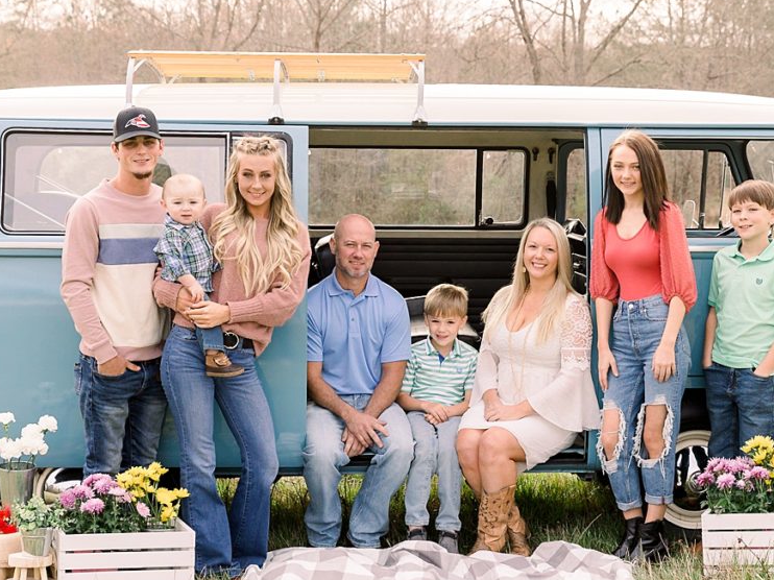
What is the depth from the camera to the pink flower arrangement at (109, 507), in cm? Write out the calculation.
Edges: (54, 513), (150, 510)
Actual size across the view ≈ 38.7 cm
Size in pixels = sqrt((150 - 54)^2 + (513 - 510)^2) = 96 px
Focal length ≈ 1110 px
Distance from the camera = focal length * actual size / size in pixels = 1110 * 38.7 / 96 = 447.5 cm
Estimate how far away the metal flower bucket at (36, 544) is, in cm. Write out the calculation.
Edges: (21, 541), (52, 541)
Actual size across the view ≈ 12.6 cm
Size in pixels = 52 - 21 = 31 px
Distance from the camera = focal length * actual size / size in pixels = 1110 * 12.6 / 31 = 451.2 cm
